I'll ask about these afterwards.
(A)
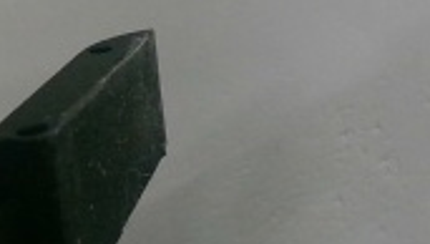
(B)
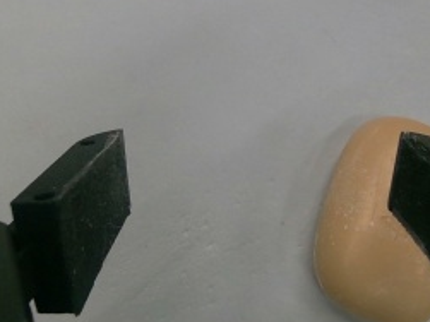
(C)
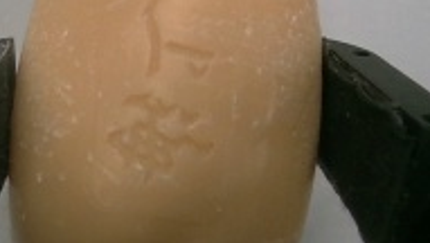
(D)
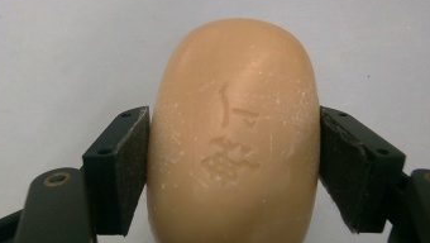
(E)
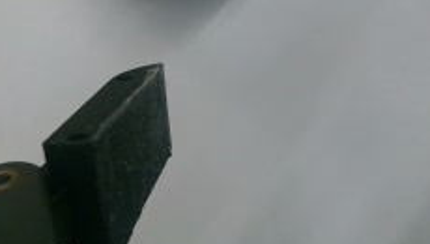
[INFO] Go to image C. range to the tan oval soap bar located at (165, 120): 8.2 centimeters
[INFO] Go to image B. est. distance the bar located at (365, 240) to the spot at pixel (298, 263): 3.2 centimeters
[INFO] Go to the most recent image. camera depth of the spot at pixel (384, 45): 20.6 centimeters
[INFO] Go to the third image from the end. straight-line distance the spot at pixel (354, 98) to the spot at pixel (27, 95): 6.0 centimeters
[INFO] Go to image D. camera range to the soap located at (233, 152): 8.3 centimeters
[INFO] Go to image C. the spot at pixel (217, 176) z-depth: 8.5 centimeters
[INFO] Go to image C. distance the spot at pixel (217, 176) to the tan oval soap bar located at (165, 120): 1.3 centimeters
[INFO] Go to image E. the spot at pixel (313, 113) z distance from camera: 20.5 centimeters
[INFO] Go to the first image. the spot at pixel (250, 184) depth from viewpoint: 14.1 centimeters
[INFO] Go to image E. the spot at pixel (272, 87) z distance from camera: 21.4 centimeters
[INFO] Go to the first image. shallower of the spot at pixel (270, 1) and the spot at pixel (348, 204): the spot at pixel (348, 204)
